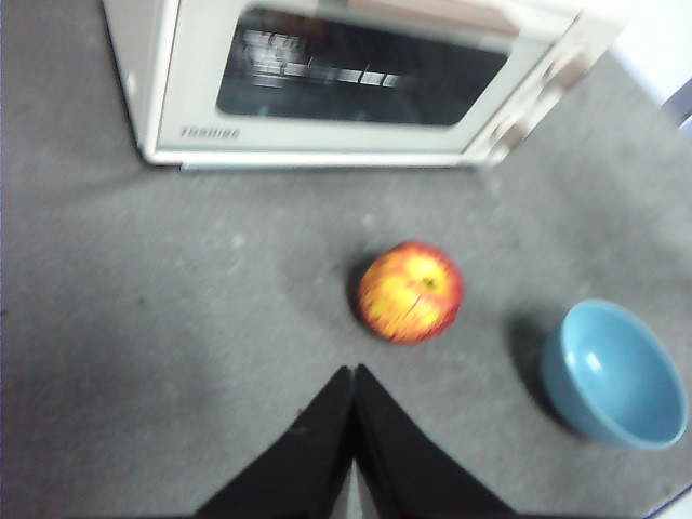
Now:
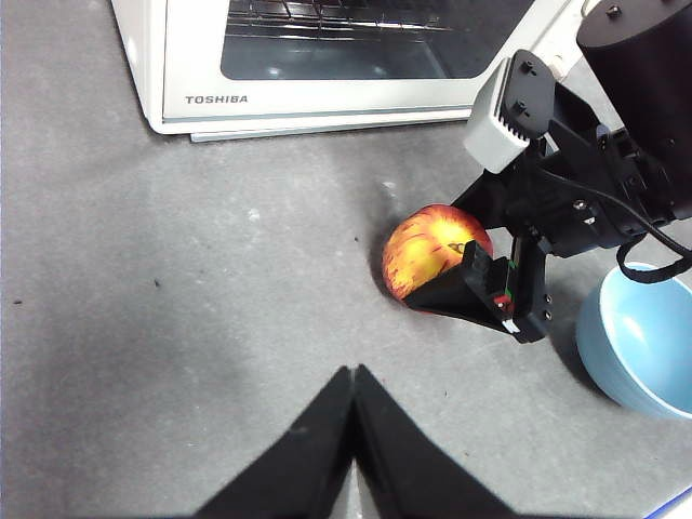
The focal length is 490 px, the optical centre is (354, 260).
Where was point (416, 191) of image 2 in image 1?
[392, 229]
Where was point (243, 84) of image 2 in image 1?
[236, 120]
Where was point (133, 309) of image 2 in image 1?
[117, 325]
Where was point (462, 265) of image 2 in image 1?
moved
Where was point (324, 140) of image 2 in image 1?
[308, 176]
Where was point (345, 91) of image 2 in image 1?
[330, 131]
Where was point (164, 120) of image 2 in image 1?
[159, 148]
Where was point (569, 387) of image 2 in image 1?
[533, 417]
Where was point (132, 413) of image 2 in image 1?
[111, 426]
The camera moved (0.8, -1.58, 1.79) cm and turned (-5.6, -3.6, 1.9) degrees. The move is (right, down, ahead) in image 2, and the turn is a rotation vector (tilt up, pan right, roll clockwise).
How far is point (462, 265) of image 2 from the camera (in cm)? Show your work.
Match in image 1: it moved, so can't triangulate
Estimated depth: about 29.5 cm
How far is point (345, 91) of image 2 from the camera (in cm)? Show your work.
Match in image 1: (330, 131)
Lens distortion: small
Without the rotation = (330, 131) rotated by (5.6, 3.6, -1.9) degrees = (355, 79)
Disparity in y = 79 - 91 = -12 px
Pixels from centre = 79 - 260 = -181 px
Depth = (focal length * move down - pixels from centre * move ahead) / disparity = (490 * (-1.58) - (-181) * 1.79) / (-12) = (-774.2 - (-323.99)) / (-12) = -450.21 / (-12) = 37.5 cm
